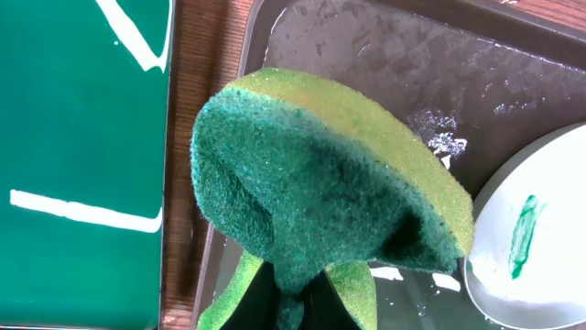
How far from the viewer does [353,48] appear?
0.578 feet

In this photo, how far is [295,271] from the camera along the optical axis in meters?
0.075

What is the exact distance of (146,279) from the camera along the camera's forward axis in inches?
8.58

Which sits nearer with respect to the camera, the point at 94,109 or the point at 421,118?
the point at 94,109

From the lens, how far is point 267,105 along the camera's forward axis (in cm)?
6.7

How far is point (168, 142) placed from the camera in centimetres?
18.5

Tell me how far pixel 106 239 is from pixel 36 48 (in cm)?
12.3

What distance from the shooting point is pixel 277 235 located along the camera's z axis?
0.249 ft

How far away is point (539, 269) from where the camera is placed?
253 millimetres

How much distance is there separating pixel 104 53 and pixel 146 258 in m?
0.137

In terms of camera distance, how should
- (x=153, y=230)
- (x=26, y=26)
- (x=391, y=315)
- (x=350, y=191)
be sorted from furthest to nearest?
(x=391, y=315), (x=153, y=230), (x=26, y=26), (x=350, y=191)

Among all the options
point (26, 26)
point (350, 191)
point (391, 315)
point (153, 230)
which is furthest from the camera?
point (391, 315)

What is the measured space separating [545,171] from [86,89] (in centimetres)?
31.3

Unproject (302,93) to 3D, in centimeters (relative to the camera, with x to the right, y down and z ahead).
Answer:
(0.2, -1.8, 7.2)

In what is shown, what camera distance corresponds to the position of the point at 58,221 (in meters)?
0.195

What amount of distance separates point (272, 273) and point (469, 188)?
7.76 inches

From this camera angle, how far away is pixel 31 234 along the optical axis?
0.196 meters

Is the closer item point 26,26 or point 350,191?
point 350,191

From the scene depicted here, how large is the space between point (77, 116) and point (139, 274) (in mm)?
117

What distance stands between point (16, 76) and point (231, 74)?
0.117 m

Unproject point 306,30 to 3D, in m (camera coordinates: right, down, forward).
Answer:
(0.007, -0.078, 0.170)

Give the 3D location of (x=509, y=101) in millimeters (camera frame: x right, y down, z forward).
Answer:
(145, -44, 197)

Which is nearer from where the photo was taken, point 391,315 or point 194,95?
point 194,95
